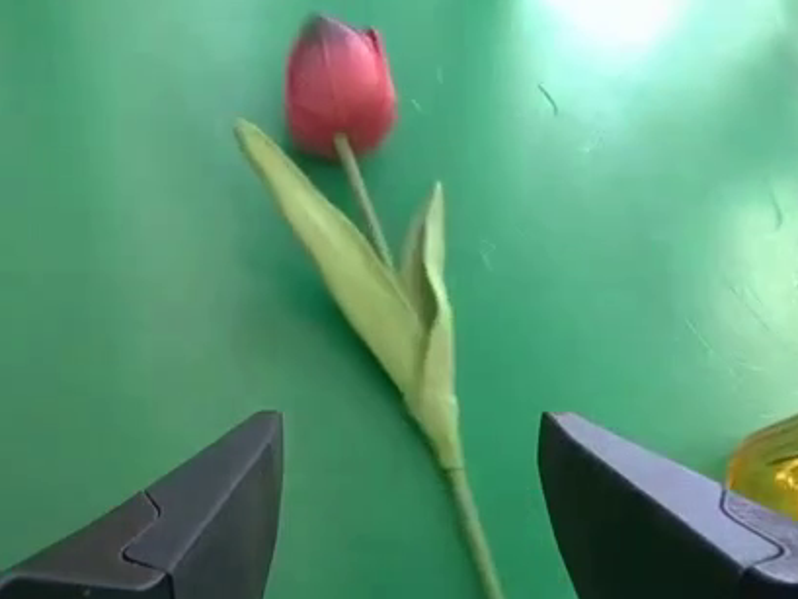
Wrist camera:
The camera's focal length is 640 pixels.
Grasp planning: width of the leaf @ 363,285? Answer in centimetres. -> 1.6 cm
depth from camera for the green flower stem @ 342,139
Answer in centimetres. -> 20.5 cm
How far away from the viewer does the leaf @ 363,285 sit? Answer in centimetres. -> 18.1 cm
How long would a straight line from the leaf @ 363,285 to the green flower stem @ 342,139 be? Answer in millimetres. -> 55 mm
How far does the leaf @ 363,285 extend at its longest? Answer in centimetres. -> 7.8 cm
